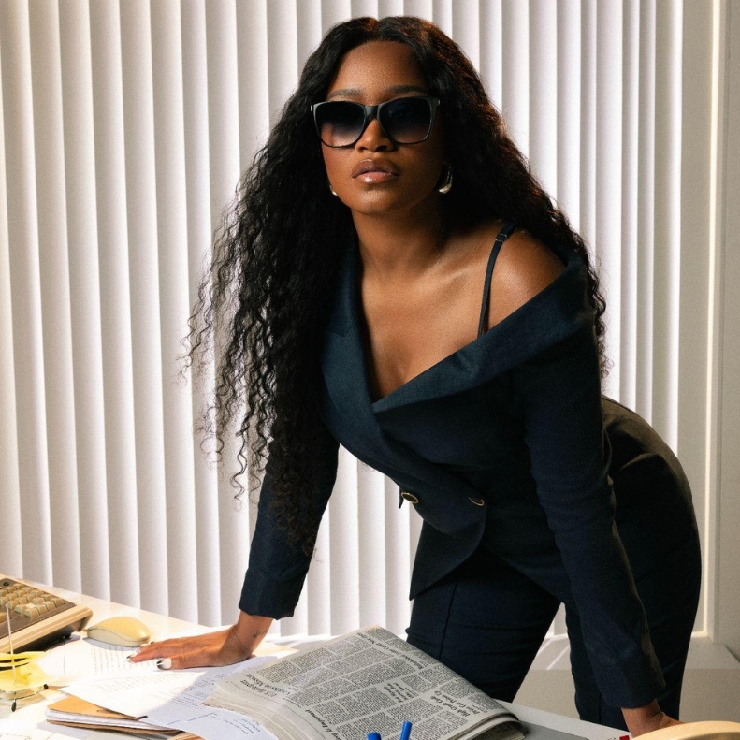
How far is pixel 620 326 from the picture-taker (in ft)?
9.33

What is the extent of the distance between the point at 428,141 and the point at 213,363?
1.59 metres

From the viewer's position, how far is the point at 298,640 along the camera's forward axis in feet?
9.20

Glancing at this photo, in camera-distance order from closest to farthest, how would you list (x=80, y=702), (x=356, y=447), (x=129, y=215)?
(x=80, y=702) < (x=356, y=447) < (x=129, y=215)

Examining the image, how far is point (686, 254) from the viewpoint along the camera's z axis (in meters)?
2.83

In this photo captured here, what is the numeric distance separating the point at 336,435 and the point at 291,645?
152cm

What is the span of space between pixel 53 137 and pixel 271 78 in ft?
2.06

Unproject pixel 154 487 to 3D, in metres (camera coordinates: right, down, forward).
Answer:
(-0.63, 0.34, 2.75)

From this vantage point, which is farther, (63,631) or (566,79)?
(566,79)

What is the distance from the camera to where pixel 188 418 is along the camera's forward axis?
2.73 m

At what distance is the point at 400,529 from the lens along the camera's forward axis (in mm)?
2827

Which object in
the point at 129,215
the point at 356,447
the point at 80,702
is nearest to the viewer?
the point at 80,702

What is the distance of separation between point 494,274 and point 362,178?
0.70 feet

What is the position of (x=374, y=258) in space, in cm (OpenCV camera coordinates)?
(1, -16, 138)

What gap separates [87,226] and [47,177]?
172mm

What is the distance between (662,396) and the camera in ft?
9.49

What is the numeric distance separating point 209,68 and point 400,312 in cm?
158

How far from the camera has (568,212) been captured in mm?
2797

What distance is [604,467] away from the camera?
1204 millimetres

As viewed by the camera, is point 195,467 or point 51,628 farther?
point 195,467

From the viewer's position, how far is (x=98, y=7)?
262cm

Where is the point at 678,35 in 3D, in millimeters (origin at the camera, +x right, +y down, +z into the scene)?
(907, -983, 2783)

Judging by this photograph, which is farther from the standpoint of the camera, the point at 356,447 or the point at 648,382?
the point at 648,382
